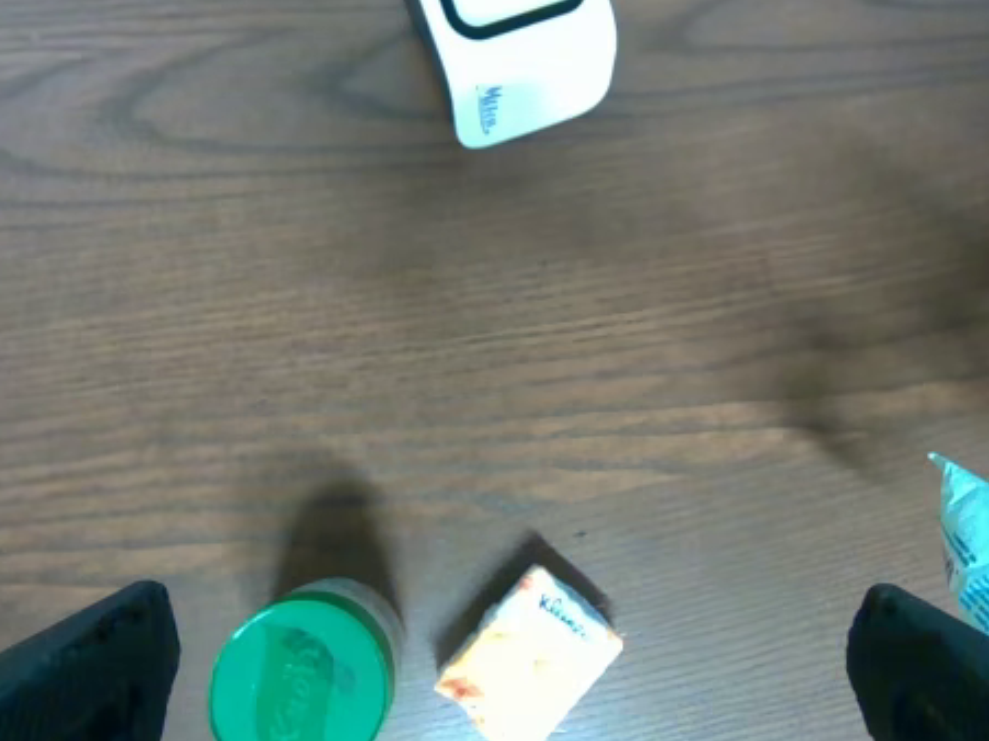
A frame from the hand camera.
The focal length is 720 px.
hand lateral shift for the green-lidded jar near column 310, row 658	Left 2.8 in
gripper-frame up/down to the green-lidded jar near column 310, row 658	Down 5.3 in
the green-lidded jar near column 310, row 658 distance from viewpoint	10.2 in
